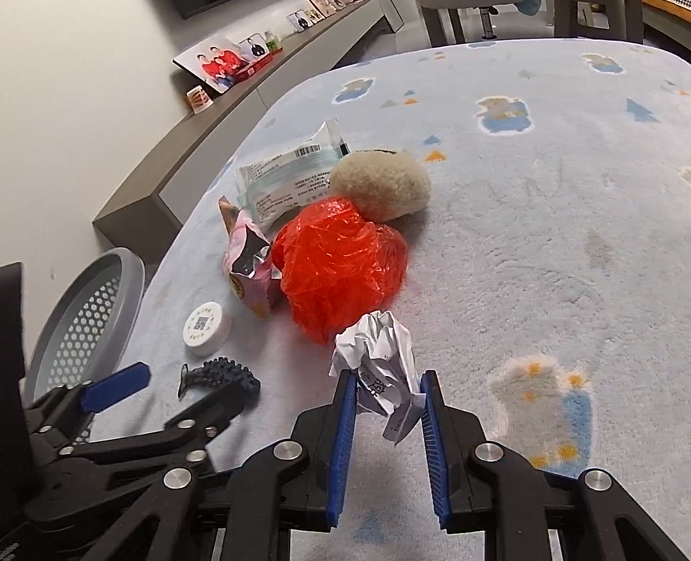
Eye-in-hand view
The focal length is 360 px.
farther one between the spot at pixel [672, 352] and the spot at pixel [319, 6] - The spot at pixel [319, 6].
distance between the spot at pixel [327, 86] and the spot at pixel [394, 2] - 3.053 meters.
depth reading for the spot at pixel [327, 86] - 0.511 meters.
